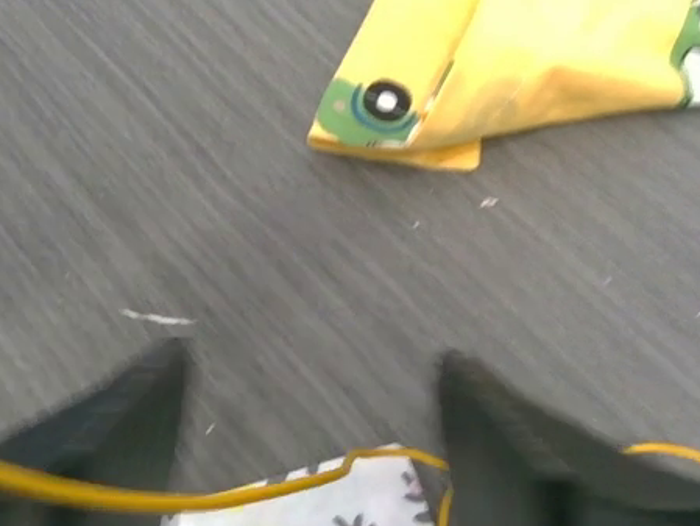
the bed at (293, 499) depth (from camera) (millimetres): Not in this picture.
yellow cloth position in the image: (605, 22)
